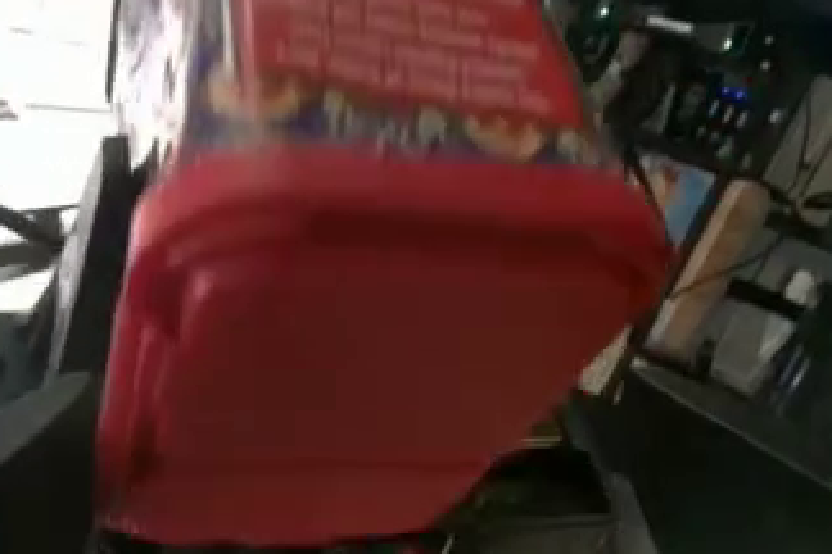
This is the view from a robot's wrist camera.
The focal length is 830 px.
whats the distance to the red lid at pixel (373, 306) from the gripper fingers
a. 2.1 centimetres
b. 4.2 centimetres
b
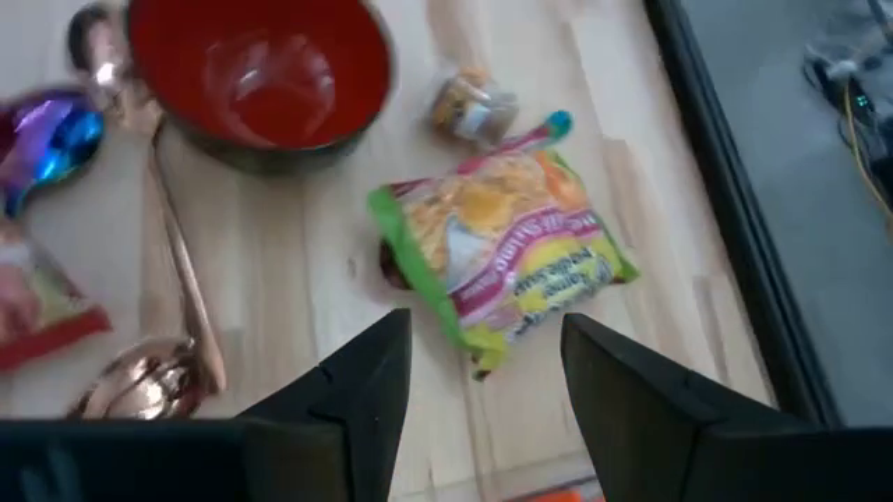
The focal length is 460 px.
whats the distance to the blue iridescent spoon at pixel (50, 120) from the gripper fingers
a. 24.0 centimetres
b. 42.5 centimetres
a
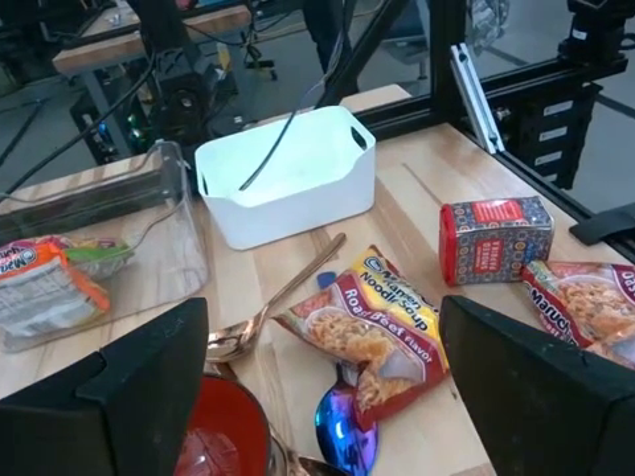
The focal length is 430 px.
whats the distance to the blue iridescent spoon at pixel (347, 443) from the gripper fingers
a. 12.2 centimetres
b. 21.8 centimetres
b
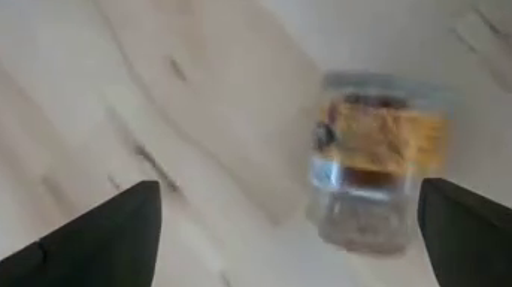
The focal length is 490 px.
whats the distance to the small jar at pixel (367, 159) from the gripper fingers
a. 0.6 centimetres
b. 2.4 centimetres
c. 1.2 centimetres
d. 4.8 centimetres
d
